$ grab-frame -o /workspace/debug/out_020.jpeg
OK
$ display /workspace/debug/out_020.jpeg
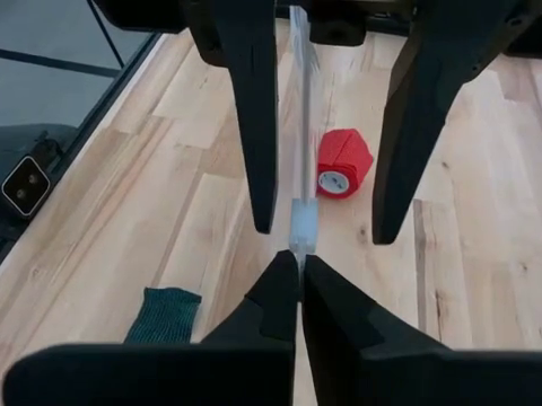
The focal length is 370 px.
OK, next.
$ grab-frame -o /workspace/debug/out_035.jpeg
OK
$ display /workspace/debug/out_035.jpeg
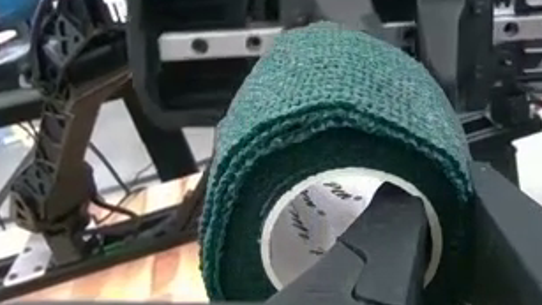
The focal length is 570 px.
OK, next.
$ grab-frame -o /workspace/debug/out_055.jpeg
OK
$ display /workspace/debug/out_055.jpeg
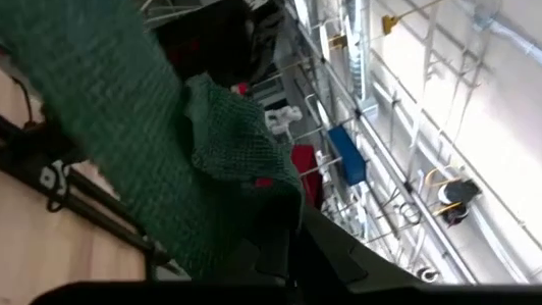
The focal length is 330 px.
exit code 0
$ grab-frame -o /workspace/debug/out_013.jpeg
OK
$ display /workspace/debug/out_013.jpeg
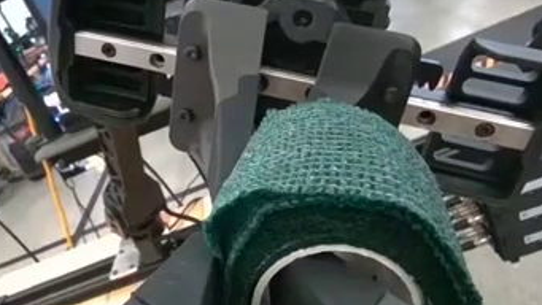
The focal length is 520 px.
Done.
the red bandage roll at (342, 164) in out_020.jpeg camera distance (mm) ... 336
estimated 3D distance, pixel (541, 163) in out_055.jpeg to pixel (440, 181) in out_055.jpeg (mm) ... 1268
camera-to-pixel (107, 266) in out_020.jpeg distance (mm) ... 319
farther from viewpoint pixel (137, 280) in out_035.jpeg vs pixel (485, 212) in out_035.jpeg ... pixel (137, 280) in out_035.jpeg
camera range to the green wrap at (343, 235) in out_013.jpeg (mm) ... 90
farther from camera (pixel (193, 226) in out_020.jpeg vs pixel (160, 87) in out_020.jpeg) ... pixel (160, 87) in out_020.jpeg
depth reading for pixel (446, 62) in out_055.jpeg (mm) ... 3335
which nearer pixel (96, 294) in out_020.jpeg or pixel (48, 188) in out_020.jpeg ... pixel (96, 294) in out_020.jpeg
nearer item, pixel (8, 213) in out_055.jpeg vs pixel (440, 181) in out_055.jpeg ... pixel (8, 213) in out_055.jpeg
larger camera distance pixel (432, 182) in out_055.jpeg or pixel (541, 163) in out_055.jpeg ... pixel (432, 182) in out_055.jpeg
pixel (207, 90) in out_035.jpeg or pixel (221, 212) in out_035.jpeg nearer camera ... pixel (221, 212) in out_035.jpeg
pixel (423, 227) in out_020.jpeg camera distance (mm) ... 363
